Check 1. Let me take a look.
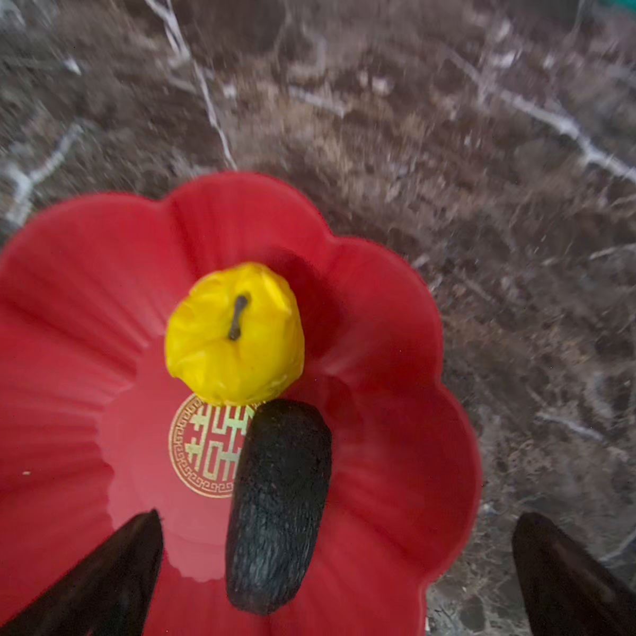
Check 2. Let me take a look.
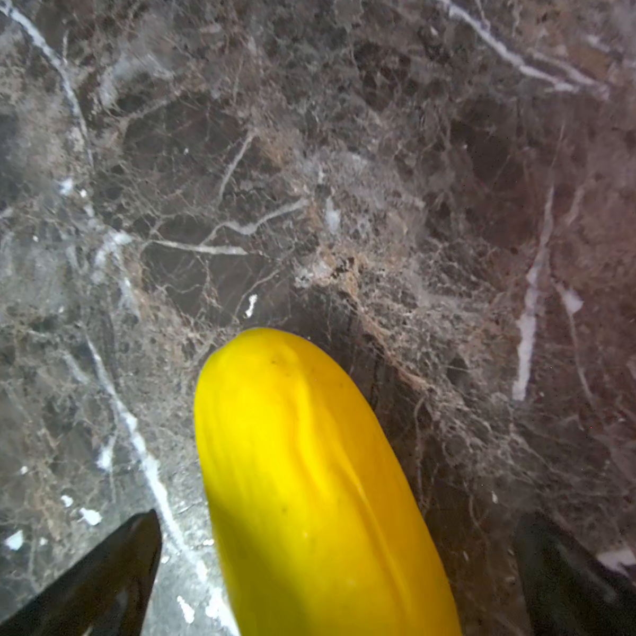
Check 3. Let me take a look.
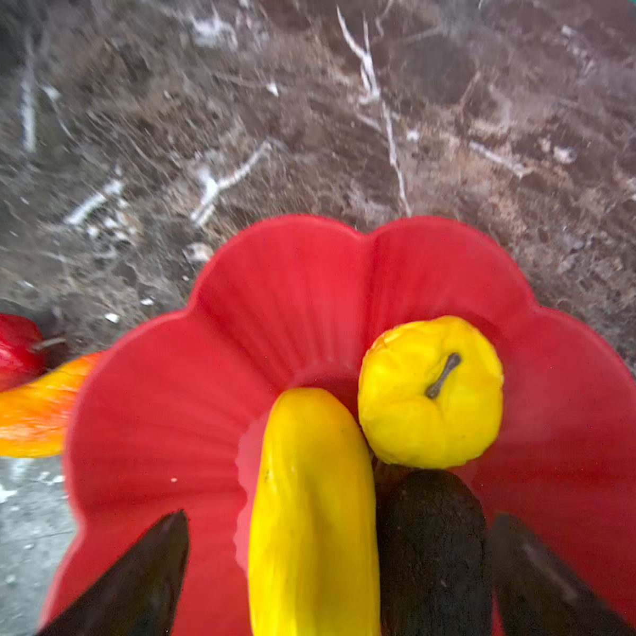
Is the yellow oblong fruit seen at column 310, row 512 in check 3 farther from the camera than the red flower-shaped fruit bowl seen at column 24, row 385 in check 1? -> No.
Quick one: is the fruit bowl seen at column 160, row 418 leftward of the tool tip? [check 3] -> Yes.
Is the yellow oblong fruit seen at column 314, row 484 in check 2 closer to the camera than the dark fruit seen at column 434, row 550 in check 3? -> Yes.
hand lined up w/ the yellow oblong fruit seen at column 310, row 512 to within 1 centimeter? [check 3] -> No.
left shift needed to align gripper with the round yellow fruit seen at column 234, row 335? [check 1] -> Yes.
